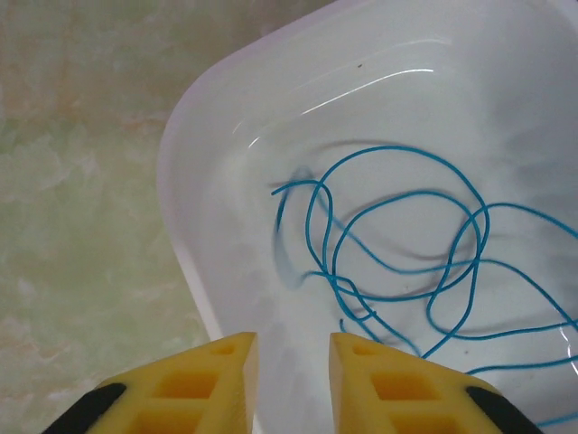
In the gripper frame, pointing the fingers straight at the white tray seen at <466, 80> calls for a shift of 3.2 in to the right and 1.9 in up.
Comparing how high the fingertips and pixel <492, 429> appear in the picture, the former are higher.
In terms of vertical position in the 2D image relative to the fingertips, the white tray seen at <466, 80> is further up.
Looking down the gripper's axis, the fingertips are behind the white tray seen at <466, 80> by 4.3 in.
